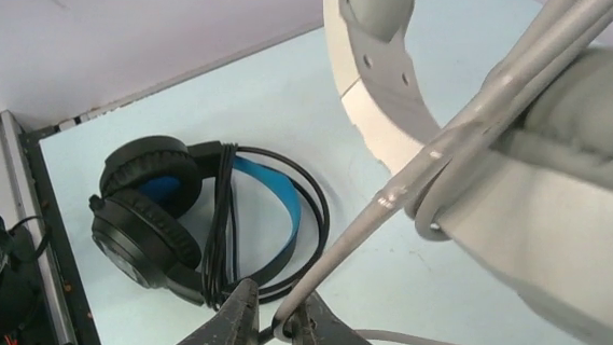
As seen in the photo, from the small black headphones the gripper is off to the right.
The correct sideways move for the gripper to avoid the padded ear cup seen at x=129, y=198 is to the right.
